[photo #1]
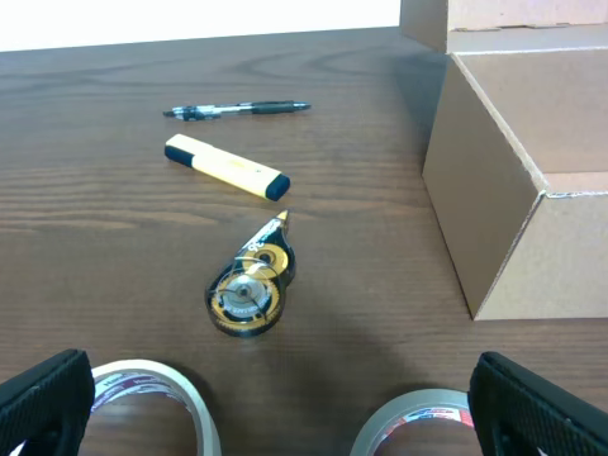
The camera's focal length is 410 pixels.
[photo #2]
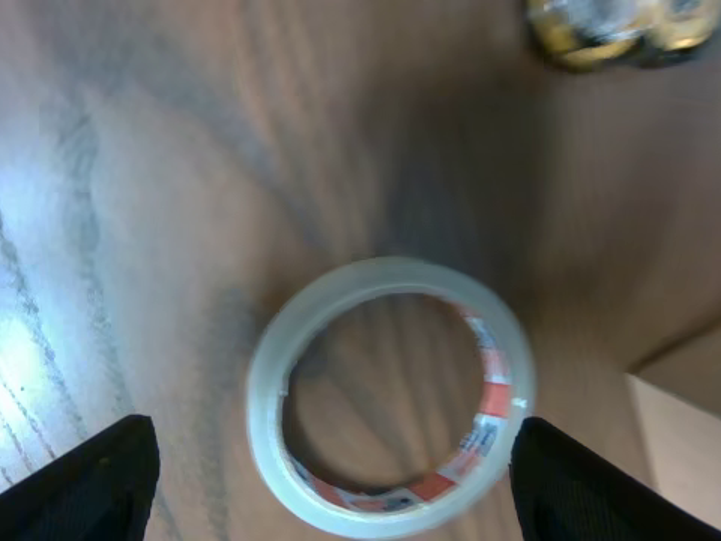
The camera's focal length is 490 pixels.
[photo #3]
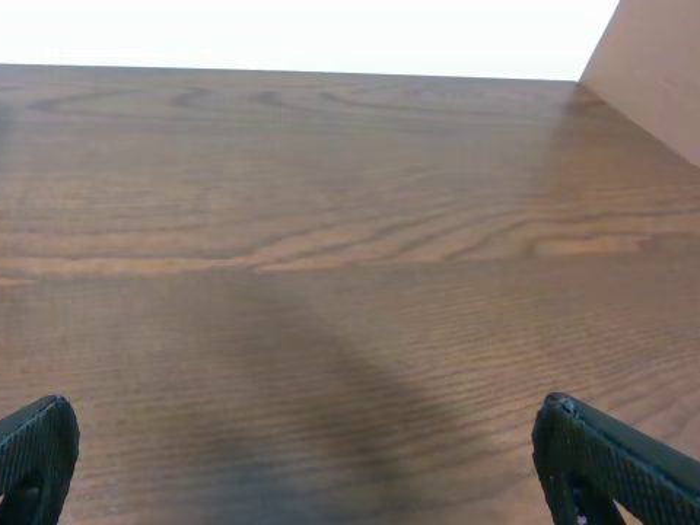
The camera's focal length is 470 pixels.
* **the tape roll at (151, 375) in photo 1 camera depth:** 199 millimetres
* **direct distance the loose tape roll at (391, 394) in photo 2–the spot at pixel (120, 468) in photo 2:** 102 millimetres
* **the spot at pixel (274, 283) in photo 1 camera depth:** 251 millimetres
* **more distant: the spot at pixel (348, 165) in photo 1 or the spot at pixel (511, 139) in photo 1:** The spot at pixel (348, 165) in photo 1
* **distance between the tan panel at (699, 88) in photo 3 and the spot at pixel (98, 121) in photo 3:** 635 millimetres
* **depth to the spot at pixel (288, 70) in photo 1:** 466 millimetres
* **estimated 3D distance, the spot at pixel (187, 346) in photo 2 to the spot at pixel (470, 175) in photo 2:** 104 millimetres
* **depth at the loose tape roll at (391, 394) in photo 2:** 167 millimetres
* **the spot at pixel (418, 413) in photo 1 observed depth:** 204 millimetres
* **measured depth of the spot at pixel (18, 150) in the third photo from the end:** 370 millimetres
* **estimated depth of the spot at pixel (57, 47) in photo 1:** 535 millimetres
